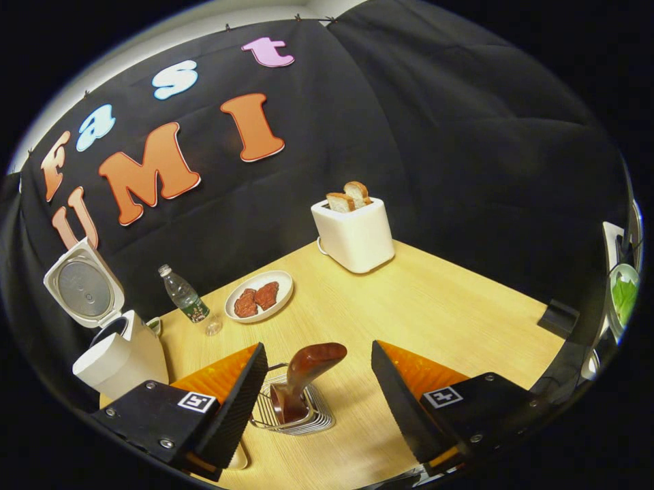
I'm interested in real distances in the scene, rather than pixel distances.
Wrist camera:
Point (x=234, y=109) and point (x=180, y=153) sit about 0.253m from each other.
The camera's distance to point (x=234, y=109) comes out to 0.569m.
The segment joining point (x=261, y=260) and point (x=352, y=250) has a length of 0.458m.
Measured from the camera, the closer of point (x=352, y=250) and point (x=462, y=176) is point (x=352, y=250).
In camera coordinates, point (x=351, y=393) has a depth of 0.224m.
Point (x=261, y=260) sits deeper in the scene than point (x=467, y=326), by 0.536m.
